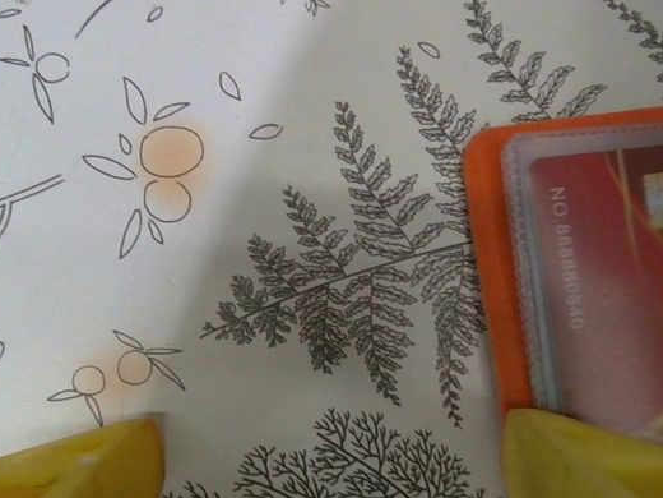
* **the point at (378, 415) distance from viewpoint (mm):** 97
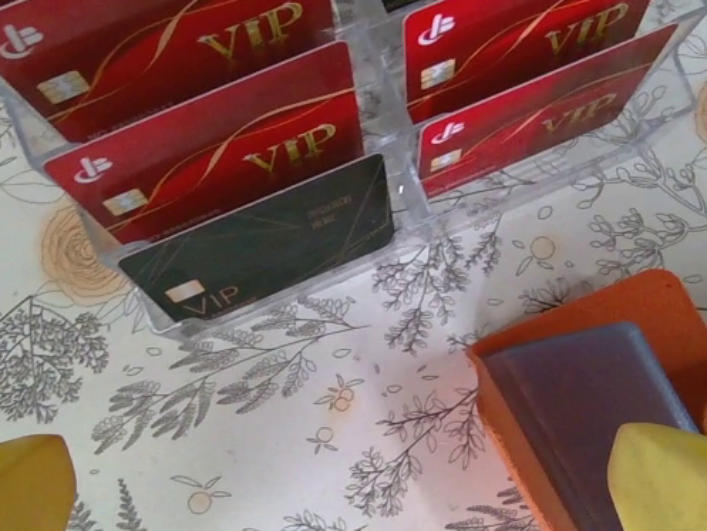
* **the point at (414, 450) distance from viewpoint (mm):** 207
